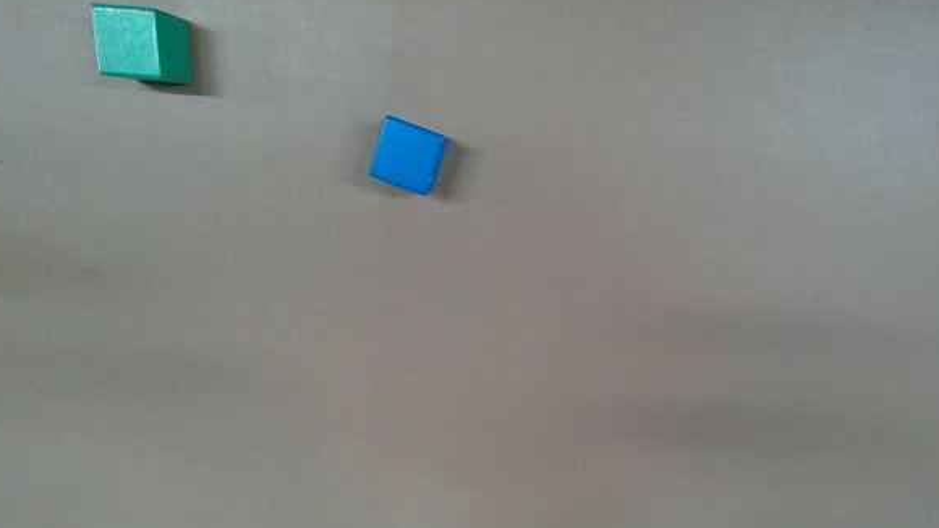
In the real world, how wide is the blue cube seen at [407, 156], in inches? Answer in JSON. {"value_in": 2.1}
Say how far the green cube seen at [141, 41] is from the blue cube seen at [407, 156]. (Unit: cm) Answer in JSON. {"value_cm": 21.6}
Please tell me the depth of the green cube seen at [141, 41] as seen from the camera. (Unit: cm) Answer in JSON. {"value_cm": 47.1}
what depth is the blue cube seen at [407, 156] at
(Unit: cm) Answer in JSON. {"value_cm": 49.7}
